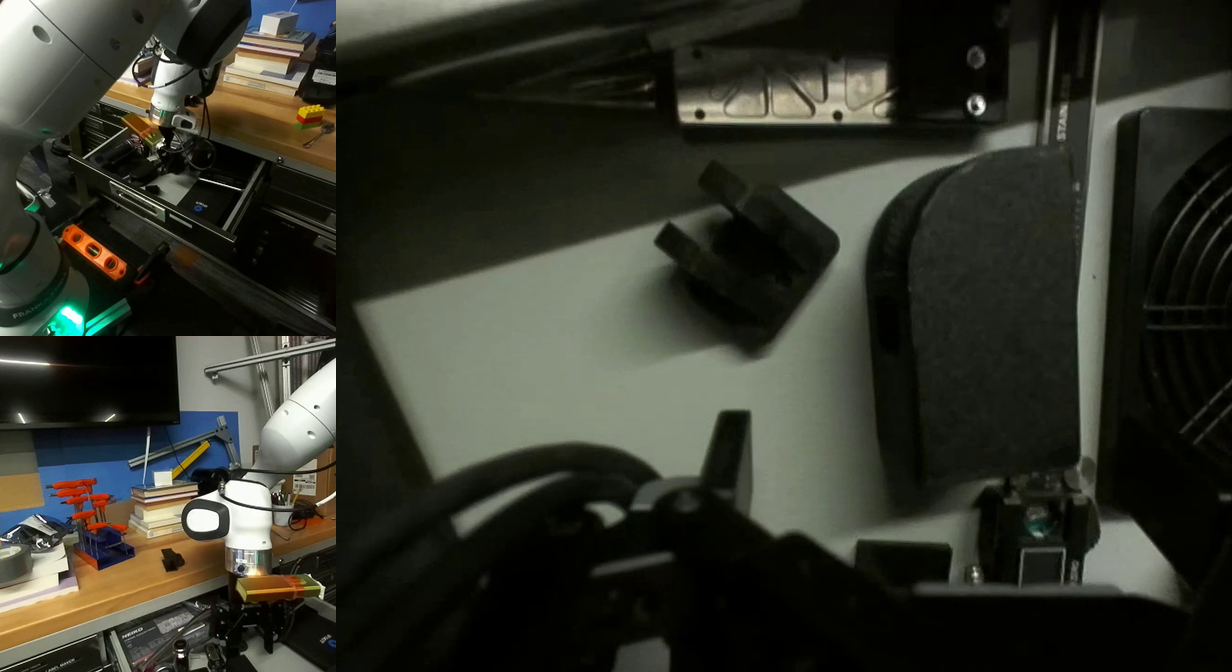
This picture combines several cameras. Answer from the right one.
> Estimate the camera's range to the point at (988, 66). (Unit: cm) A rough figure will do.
19 centimetres
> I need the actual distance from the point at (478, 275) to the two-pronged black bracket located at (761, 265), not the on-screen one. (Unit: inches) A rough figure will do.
3 inches
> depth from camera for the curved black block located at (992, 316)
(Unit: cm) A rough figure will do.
17 centimetres
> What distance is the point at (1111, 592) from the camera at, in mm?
96 millimetres
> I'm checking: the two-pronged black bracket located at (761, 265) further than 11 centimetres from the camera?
Yes
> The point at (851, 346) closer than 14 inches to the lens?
Yes
